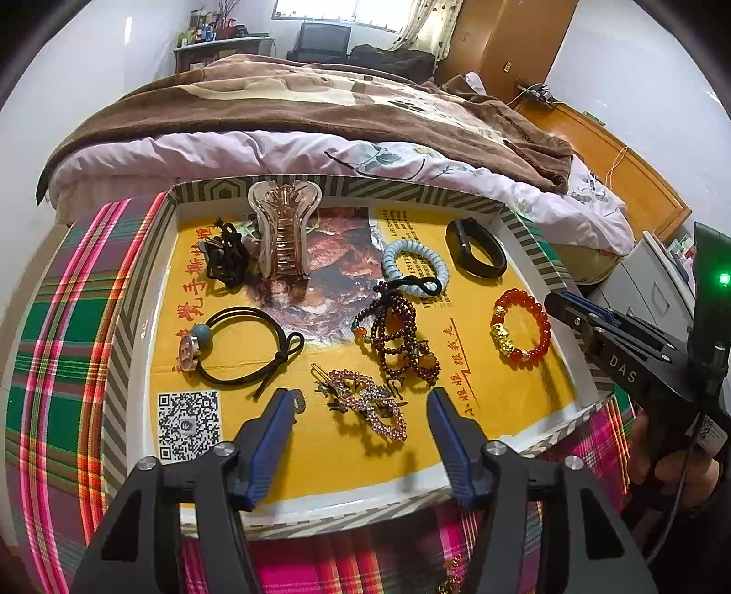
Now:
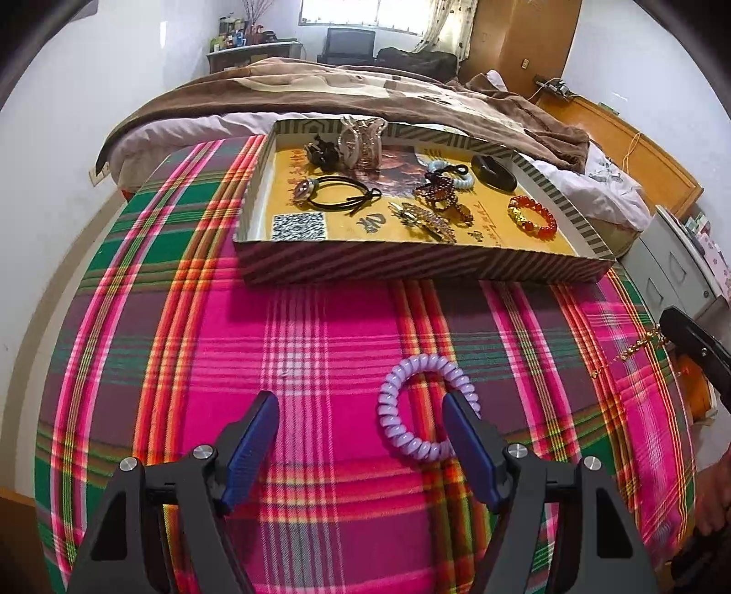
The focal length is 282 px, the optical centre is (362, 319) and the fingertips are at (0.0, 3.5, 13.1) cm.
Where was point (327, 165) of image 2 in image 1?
[231, 276]
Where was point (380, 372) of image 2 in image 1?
out of view
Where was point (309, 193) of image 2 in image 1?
[196, 359]
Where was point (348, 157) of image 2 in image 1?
[261, 260]
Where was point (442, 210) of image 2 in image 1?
[393, 365]
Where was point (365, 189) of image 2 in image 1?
[280, 335]
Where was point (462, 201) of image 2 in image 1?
[426, 334]
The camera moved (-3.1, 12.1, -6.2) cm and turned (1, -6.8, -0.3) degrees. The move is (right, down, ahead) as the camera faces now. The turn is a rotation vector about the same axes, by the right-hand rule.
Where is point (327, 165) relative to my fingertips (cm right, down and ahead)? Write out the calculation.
Same point in image 1: (231, 276)
Lens distortion: too large to triangulate
Depth by eye ≈ 23.5 cm
Right of the camera ≈ -3.3 cm
Down from the camera ≈ -14.6 cm
Offset = (right, down, depth) - fingertips = (-3.3, -14.6, 23.5) - (0.0, 3.5, 13.1) = (-3.3, -18.1, 10.4) cm
Would the fingertips close on that exact spot? no
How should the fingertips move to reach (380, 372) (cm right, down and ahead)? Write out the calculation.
Same point in image 1: out of view, so can't triangulate
Depth by eye ≈ 13.8 cm
Right of the camera = (x - centre x) · depth / focal length = (380 - 362) · 13.8 / 282 = 0.9 cm
Down from the camera = (y - centre y) · depth / focal length = (372 - 319) · 13.8 / 282 = 2.6 cm
Offset = (right, down, depth) - fingertips = (0.9, 2.6, 13.8) - (0.0, 3.5, 13.1) = (0.9, -0.9, 0.7) cm
Would the fingertips close on that exact spot? maybe
